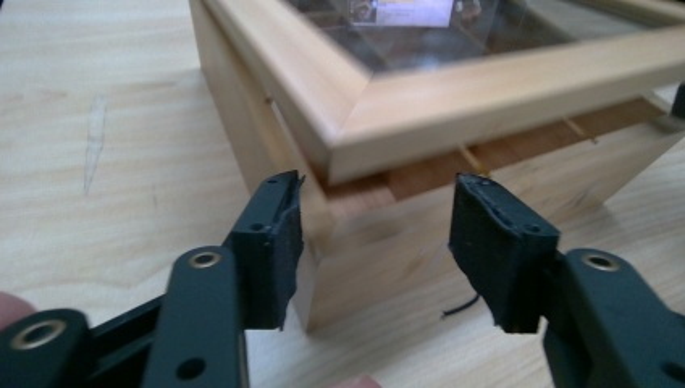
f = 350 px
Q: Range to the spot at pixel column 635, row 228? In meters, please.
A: 0.239 meters
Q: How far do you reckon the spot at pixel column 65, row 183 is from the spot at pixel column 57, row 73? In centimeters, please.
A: 11.0 centimeters
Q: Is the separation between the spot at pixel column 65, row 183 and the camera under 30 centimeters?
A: yes
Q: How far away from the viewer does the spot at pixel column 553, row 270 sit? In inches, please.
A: 2.8 inches
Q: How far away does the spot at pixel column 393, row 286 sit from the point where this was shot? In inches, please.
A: 6.6 inches
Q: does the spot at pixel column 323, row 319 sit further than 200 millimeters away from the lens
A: no
